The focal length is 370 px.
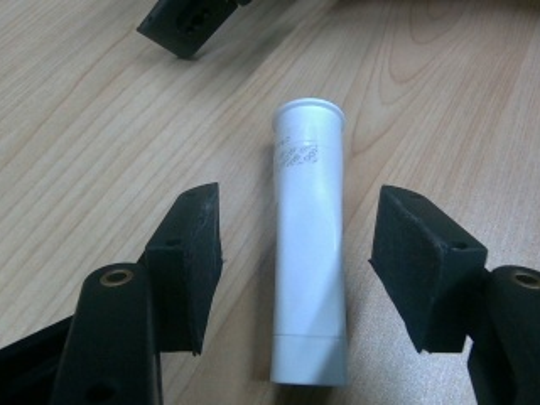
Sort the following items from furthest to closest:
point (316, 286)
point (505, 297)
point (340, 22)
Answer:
1. point (340, 22)
2. point (316, 286)
3. point (505, 297)

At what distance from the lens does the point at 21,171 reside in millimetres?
140

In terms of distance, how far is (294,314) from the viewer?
87 mm

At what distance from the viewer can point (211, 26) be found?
0.152 meters

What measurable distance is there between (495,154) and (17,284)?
18.2 centimetres

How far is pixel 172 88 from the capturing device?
161mm

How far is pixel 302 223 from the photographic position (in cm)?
9.4

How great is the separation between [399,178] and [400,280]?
63mm

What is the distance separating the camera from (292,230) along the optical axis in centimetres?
9.4

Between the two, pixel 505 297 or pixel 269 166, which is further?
pixel 269 166

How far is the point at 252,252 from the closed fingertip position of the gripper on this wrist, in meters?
0.022

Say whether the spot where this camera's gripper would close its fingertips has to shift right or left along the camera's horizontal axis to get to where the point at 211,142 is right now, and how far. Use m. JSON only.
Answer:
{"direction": "left", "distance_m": 0.032}

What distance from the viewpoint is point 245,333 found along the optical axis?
0.114 m

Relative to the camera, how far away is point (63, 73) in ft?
0.542

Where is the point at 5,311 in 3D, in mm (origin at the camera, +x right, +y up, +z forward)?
(-86, -35, 116)

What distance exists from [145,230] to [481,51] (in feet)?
0.560

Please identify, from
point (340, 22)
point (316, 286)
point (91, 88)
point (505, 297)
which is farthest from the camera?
point (340, 22)

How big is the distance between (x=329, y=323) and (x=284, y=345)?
1.2cm

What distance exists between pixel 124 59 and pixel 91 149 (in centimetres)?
5.1

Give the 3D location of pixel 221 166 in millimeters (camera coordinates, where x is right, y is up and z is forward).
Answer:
(-19, 14, 142)

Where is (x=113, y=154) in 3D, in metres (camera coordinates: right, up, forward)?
(-0.062, 0.019, 0.144)

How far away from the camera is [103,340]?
0.055m

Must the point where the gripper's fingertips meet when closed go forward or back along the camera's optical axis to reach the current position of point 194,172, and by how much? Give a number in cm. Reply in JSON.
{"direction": "forward", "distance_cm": 2.8}

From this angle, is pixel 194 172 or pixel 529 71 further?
pixel 529 71

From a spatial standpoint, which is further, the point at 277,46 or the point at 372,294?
the point at 277,46

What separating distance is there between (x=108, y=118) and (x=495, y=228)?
0.514 ft

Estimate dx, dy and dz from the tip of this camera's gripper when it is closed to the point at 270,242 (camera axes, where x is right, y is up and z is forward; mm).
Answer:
(-8, -7, 15)
